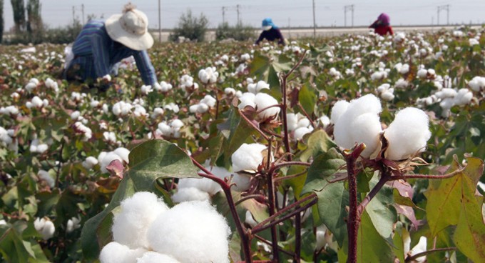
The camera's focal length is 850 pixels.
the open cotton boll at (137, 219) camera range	81 centimeters
